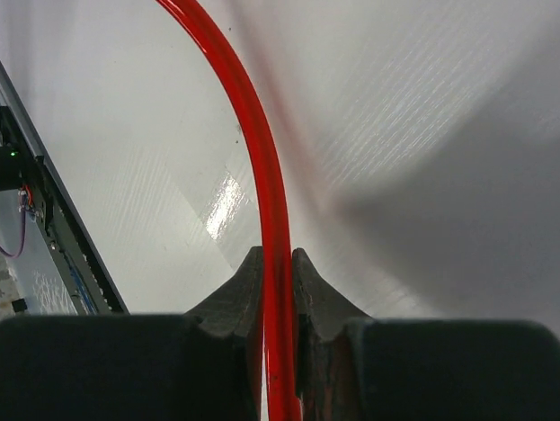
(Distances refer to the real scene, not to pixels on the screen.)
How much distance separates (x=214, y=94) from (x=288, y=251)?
0.107 m

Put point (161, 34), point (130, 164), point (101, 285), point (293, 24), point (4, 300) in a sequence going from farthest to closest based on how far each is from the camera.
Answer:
point (4, 300) → point (101, 285) → point (130, 164) → point (161, 34) → point (293, 24)

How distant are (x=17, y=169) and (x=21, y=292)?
467mm

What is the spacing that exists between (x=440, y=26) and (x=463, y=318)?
0.100 meters

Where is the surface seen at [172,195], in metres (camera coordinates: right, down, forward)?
(-0.076, -0.010, 0.247)

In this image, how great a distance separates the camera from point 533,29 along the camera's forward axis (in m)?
0.096

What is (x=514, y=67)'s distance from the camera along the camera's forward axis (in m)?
0.100

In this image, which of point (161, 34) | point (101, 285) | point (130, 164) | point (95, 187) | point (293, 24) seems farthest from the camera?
point (101, 285)

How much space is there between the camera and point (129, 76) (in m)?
0.254

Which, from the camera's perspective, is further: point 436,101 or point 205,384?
point 436,101

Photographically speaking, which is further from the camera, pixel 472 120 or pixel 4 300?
pixel 4 300

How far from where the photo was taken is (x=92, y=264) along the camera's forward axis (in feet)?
1.357

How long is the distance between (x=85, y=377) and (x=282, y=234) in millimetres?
106

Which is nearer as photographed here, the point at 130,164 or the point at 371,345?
the point at 371,345

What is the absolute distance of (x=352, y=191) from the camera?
0.479 feet

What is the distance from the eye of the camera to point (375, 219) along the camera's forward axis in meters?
0.142

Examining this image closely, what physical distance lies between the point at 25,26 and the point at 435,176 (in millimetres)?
468

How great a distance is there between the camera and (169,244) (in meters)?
0.265

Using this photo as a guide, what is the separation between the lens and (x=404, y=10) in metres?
0.117

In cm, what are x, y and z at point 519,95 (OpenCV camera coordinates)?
(6.9, -3.3, 10.1)

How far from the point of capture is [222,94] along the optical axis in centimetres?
18.9

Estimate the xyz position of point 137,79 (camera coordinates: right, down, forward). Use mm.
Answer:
(-100, -92, 247)

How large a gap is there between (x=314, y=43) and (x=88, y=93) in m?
0.250
